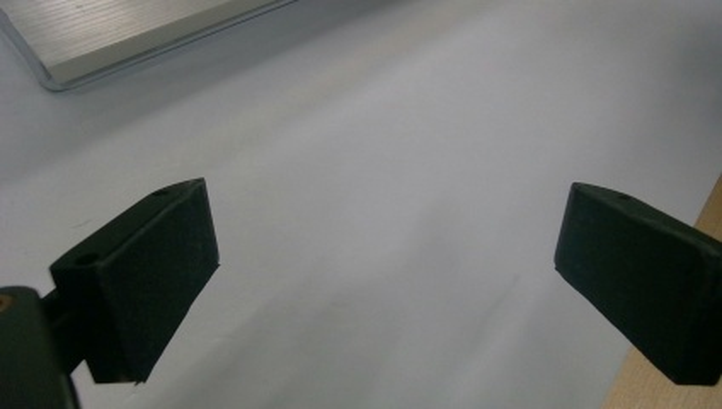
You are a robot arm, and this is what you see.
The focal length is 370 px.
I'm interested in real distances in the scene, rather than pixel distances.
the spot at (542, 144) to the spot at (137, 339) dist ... 0.19 meters
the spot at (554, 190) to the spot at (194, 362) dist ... 0.17 meters
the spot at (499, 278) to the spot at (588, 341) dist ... 0.04 meters
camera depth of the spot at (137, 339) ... 0.06 meters
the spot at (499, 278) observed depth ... 0.15 meters
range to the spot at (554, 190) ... 0.18 meters
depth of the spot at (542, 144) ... 0.19 meters
